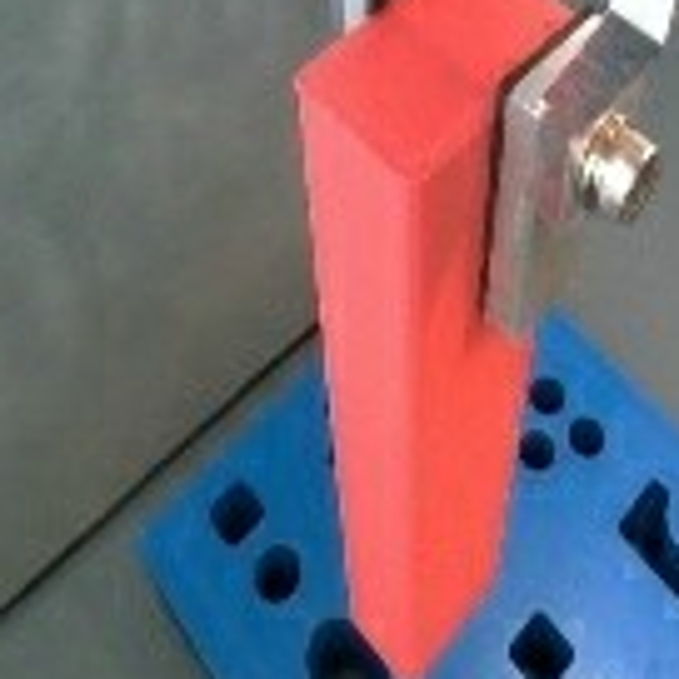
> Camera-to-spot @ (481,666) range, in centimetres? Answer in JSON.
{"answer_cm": 33.8}
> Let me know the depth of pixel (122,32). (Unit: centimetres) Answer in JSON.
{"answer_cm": 41.3}
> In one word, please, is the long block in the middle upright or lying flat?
Upright
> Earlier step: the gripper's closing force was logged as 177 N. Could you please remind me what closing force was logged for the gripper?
177 N
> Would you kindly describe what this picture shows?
A long red block stands over a blue board with variously shaped holes on a grey surface, with a metal piece and a shiny bolt against the block's right side.
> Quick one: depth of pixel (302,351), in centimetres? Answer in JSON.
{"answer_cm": 49.0}
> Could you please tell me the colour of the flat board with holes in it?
Blue
